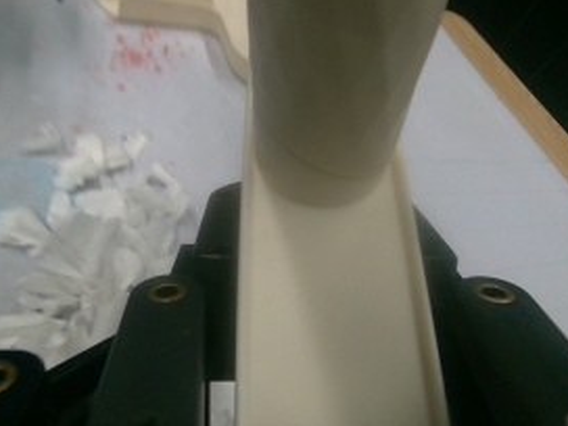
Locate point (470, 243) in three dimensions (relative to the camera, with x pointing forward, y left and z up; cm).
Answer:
(28.7, -11.6, -1.9)

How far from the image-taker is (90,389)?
0.068 meters

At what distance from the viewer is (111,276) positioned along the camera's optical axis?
0.640ft

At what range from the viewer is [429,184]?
12.20 inches

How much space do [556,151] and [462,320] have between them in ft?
1.423

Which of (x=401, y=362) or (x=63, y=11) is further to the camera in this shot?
(x=63, y=11)

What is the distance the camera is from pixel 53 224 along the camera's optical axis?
20.0cm

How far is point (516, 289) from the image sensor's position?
7.5cm

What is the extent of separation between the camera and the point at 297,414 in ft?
0.212

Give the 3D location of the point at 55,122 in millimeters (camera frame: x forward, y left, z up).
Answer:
(239, 123, 49)

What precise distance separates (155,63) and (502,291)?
275 mm

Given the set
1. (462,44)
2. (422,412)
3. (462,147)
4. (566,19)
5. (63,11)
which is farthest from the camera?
(566,19)

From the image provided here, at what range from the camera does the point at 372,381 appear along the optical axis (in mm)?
68

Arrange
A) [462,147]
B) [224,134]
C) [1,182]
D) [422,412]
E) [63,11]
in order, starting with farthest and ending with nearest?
[462,147] → [63,11] → [224,134] → [1,182] → [422,412]

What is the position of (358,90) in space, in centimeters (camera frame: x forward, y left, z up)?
(6.8, -1.1, 1.8)

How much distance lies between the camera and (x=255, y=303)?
0.074m

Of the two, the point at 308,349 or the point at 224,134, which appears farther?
the point at 224,134

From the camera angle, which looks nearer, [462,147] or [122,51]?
[122,51]

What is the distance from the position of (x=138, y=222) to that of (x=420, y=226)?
0.514ft

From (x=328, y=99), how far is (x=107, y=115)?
0.709 feet

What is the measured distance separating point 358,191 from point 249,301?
30 millimetres

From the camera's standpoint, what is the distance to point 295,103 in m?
0.073

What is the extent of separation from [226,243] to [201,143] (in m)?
0.187
